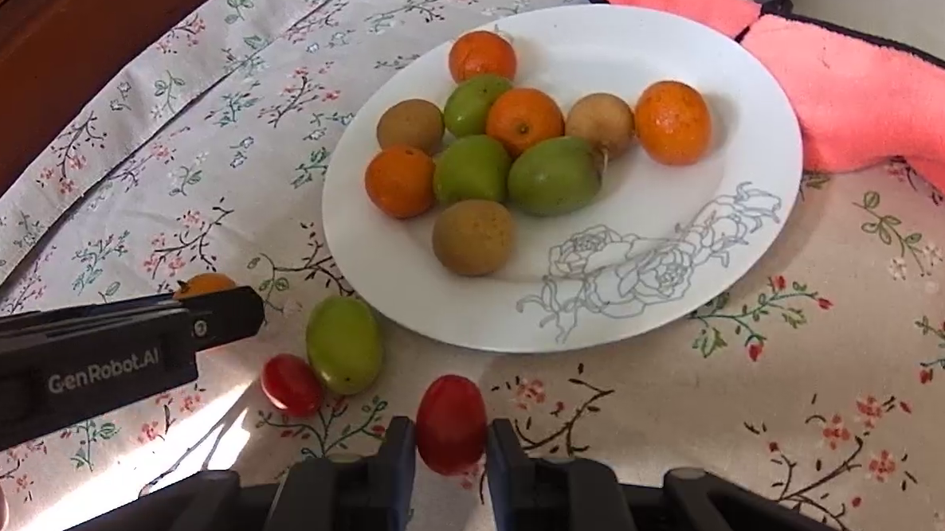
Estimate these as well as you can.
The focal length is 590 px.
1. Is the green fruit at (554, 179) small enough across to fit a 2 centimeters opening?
No
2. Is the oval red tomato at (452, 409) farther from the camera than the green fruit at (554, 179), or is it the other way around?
The green fruit
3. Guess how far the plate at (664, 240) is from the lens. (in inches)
About 7.9 inches
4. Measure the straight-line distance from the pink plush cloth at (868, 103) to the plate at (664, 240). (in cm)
About 10.9 centimeters
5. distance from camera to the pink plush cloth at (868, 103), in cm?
About 18.4 centimeters
